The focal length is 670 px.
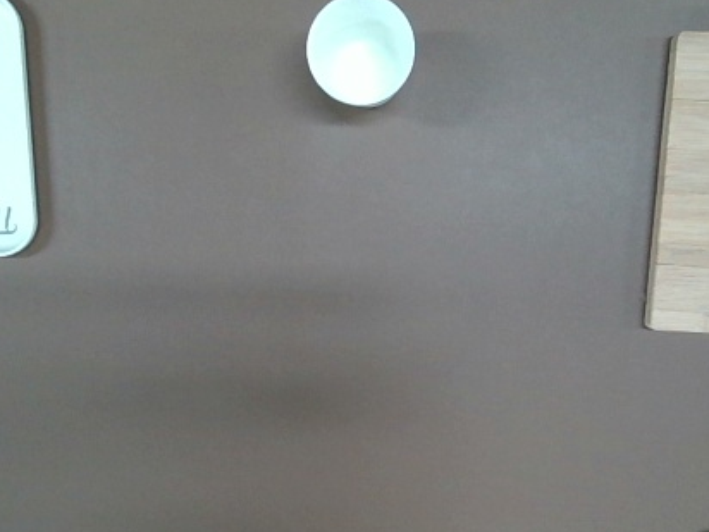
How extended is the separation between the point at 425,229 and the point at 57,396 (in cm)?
36.4

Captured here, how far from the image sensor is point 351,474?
58.6cm

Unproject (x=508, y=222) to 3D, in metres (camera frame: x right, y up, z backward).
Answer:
(0.130, 0.036, -0.556)

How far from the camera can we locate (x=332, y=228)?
57.2cm

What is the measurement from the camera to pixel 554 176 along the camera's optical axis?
550 millimetres

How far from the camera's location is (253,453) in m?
0.594

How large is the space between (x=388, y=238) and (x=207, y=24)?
0.231 metres

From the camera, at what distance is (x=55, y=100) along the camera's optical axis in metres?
0.586

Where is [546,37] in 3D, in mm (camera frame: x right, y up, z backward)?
(156, 185, -542)

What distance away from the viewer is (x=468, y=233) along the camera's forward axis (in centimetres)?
56.1

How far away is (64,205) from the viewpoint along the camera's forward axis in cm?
59.3

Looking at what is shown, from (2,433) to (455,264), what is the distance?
44.0cm

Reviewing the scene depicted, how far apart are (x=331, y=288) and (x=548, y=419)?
0.220 m

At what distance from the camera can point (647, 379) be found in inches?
21.81

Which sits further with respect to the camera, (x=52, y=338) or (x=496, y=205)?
(x=52, y=338)

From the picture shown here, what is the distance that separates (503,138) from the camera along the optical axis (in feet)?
1.811

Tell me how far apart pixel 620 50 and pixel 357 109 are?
0.218 m

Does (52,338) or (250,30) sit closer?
(250,30)

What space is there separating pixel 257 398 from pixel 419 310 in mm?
163

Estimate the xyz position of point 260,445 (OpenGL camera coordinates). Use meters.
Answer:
(-0.083, -0.161, -0.592)
